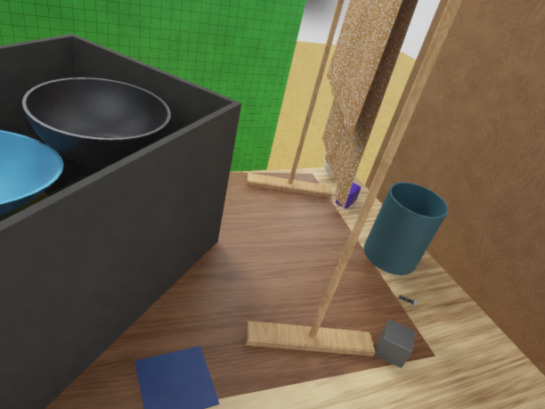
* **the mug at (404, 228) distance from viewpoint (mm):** 602
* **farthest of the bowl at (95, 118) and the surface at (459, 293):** surface at (459, 293)
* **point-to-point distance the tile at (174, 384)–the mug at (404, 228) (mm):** 372
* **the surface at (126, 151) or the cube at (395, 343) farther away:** cube at (395, 343)
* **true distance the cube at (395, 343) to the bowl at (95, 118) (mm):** 450
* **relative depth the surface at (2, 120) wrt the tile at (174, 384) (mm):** 87
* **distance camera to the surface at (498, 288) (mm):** 691
